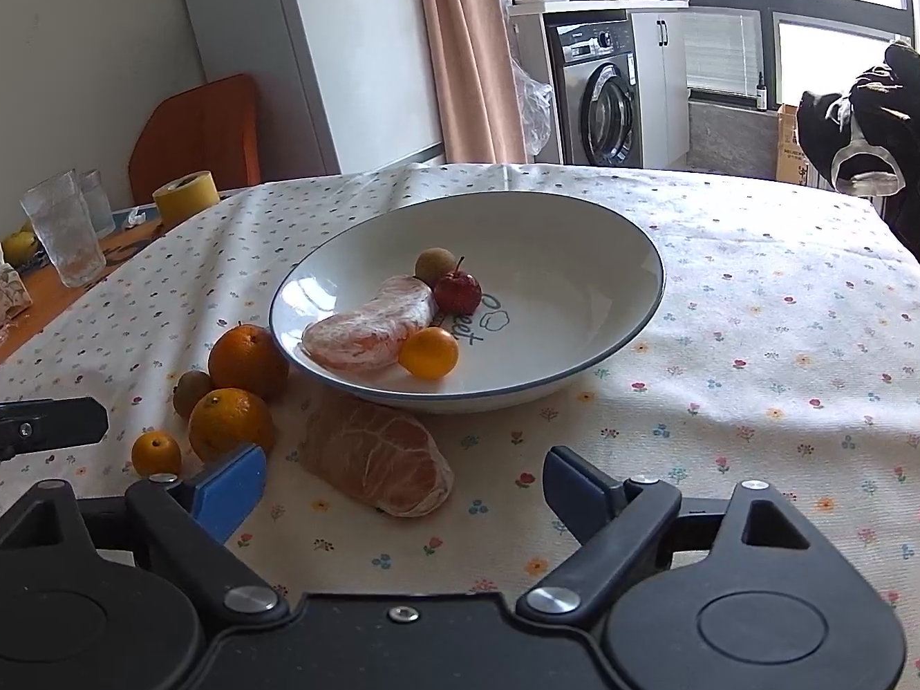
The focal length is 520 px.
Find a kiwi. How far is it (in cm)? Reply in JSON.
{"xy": [435, 262], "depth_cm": 30.1}
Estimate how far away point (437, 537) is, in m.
0.178
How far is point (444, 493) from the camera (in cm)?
18.7
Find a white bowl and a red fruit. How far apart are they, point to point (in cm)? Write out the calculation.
White bowl: at (569, 278), depth ≈ 28.4 cm
Red fruit: at (458, 293), depth ≈ 27.8 cm
Gap in the image plane ≈ 6.6 cm
Depth gap = 28.4 − 27.8 = 0.6 cm
Distance = √(gap in the image plane² + depth gap²) = √(6.6² + 0.6²) = 6.6 cm
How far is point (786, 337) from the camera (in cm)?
21.4
